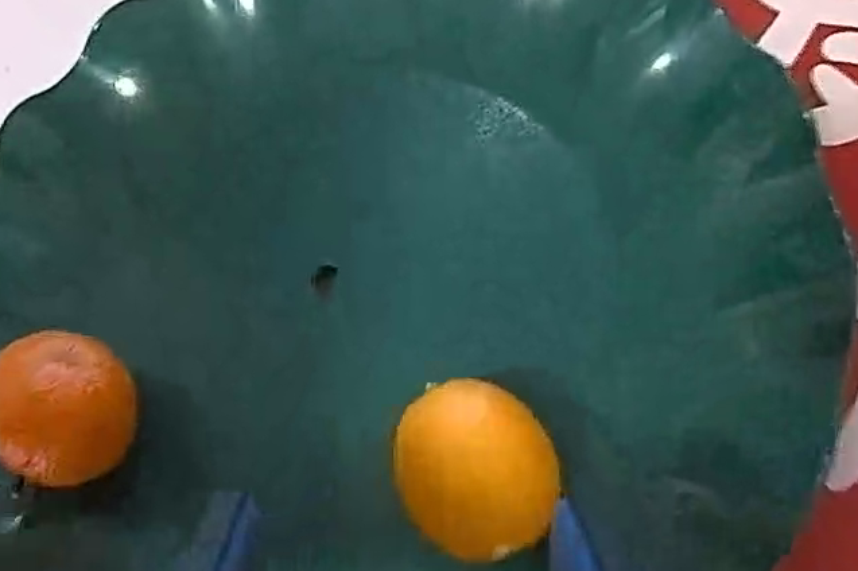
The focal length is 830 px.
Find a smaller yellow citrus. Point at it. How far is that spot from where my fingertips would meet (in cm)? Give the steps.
Where the fingertips would meet: at (412, 523), depth ≈ 12.9 cm
Smaller yellow citrus: at (473, 454), depth ≈ 15.3 cm
Forward = object depth - fingertip depth = 15.3 - 12.9 = 2.4 cm
Right of the fingertips ≈ 1.2 cm
Down from the fingertips ≈ -0.7 cm
Straight-line distance = √(forward² + right² + down²) = √(2.4² + 1.2² + (-0.7)²) = 2.8 cm
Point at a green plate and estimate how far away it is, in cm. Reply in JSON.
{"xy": [406, 144], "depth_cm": 21.5}
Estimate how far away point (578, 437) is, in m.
0.174
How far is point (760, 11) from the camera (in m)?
0.213
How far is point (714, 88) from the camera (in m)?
0.183
